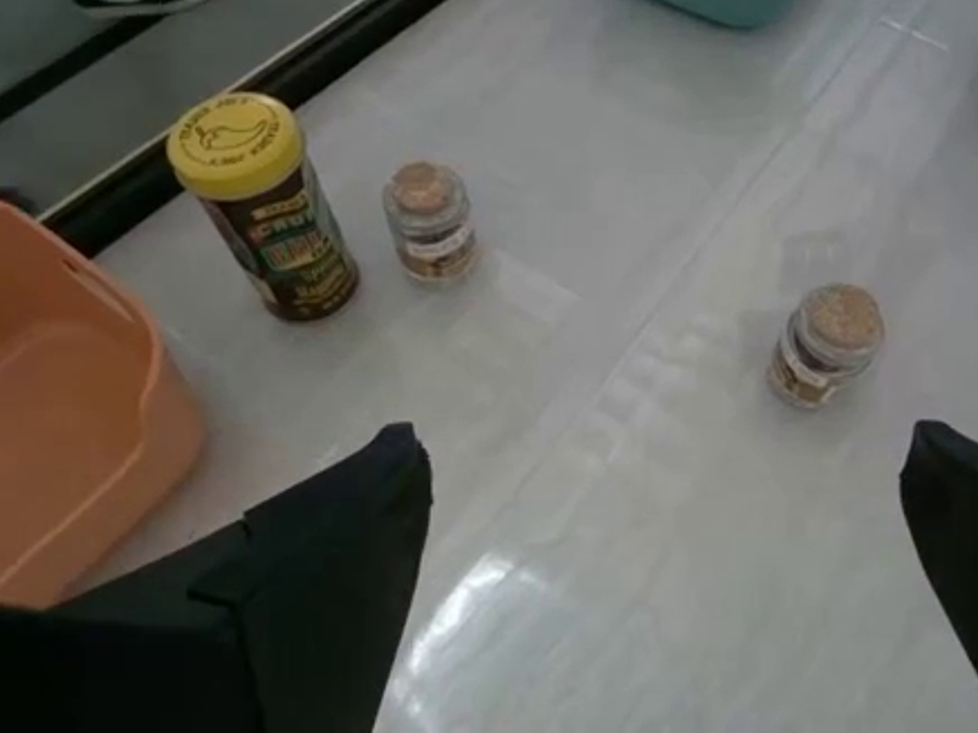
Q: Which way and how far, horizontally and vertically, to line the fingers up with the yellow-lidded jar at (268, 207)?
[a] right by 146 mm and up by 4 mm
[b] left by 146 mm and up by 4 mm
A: b
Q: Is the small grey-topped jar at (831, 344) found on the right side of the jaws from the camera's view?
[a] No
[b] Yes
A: b
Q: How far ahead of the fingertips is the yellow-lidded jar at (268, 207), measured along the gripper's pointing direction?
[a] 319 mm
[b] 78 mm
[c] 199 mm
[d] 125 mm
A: c
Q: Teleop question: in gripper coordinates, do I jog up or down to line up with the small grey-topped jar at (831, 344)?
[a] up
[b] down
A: b
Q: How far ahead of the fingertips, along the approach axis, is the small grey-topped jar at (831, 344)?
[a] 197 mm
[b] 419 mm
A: a
